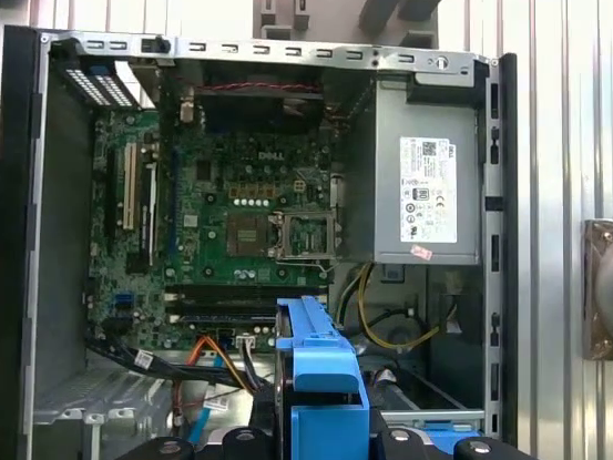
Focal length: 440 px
> Estimate depth: point [449, 162].
About 333 mm
> Quick sanity check: point [183, 64] more than 200 mm out from the camera?
Yes
> Tell me which of point [238, 0] and point [436, 155] sits nearer to the lens.
Point [436, 155]
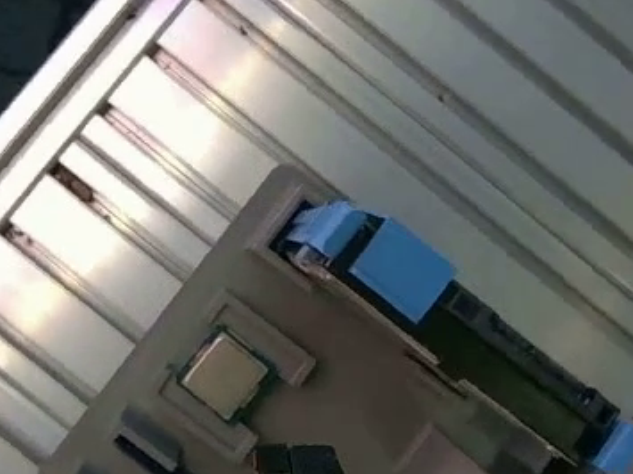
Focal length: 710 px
> Estimate depth: point [143, 462].
About 327 mm
> Quick sanity check: point [277, 458] more than 300 mm out from the camera?
No
